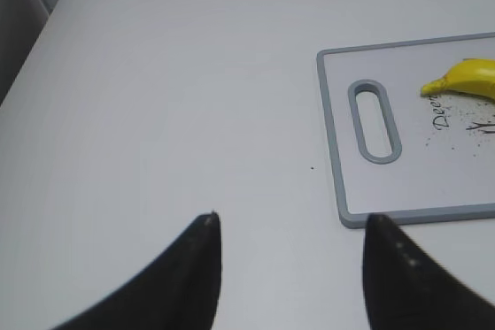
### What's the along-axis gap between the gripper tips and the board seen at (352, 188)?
around 24.6 centimetres

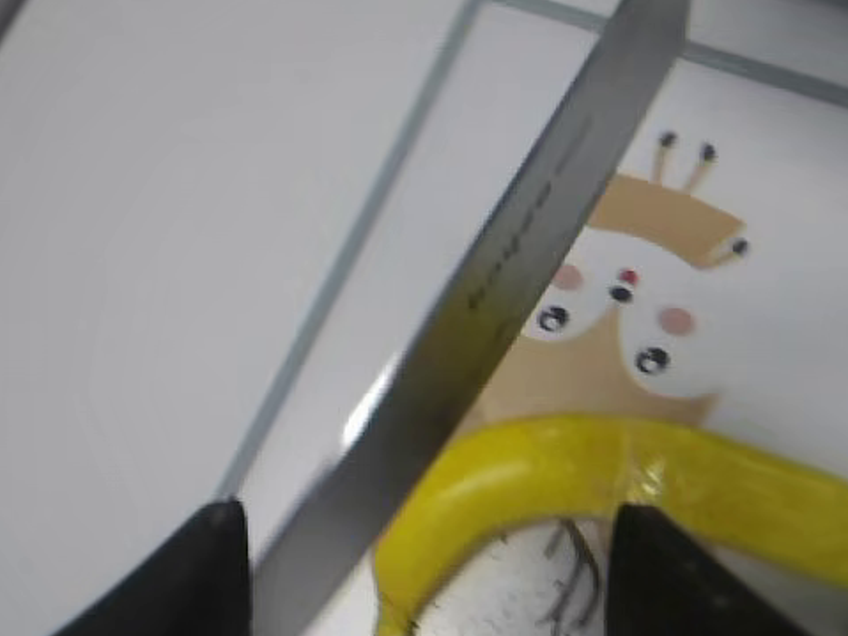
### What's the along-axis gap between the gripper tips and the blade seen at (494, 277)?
around 23.3 centimetres

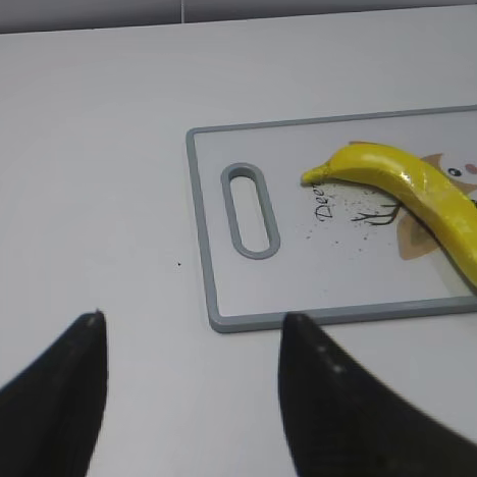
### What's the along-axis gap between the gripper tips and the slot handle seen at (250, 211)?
around 31.6 centimetres

